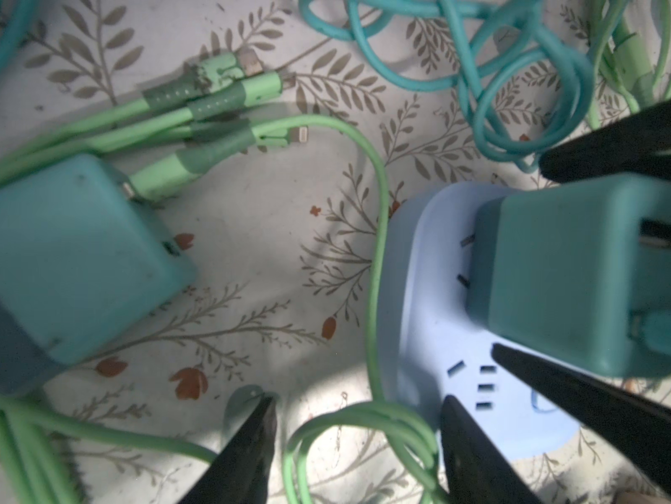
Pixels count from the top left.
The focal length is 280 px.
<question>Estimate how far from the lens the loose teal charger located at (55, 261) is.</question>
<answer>74 millimetres</answer>
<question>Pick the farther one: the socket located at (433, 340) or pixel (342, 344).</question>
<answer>pixel (342, 344)</answer>
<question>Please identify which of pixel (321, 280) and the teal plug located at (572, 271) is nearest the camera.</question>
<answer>the teal plug located at (572, 271)</answer>
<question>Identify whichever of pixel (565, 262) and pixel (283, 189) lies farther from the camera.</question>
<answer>pixel (283, 189)</answer>
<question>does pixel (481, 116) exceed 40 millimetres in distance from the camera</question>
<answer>yes</answer>
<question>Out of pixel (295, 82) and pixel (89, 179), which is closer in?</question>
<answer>pixel (89, 179)</answer>
